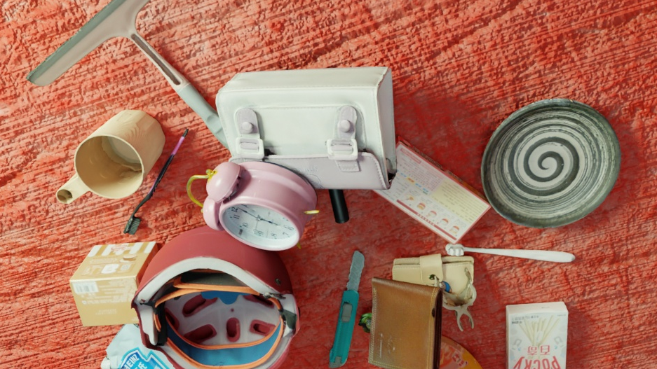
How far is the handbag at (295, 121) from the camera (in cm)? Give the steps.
Opposite edges: (217, 114), (394, 114)
Physical span: about 21.4 cm
Span in the image = 394 - 217 = 177 px
Focal length: about 640 px
Depth = focal length * physical span / span in the image = 640 * 21.4 / 177 = 77.4 cm
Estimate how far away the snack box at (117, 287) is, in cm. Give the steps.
Opposite edges: (154, 241), (83, 325)
Physical span: about 15.3 cm
Span in the image = sqrt((154 - 83)^2 + (325 - 241)^2) = 110 px
Depth = focal length * physical span / span in the image = 640 * 15.3 / 110 = 89.0 cm
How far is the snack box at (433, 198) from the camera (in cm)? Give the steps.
Opposite edges: (397, 144), (490, 208)
Physical span: about 15.2 cm
Span in the image = sqrt((490 - 397)^2 + (208 - 144)^2) = 113 px
Depth = focal length * physical span / span in the image = 640 * 15.2 / 113 = 86.1 cm
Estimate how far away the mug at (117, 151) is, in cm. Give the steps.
Opposite edges: (128, 109), (67, 203)
Physical span: about 14.2 cm
Span in the image = sqrt((128 - 67)^2 + (203 - 109)^2) = 112 px
Depth = focal length * physical span / span in the image = 640 * 14.2 / 112 = 81.1 cm
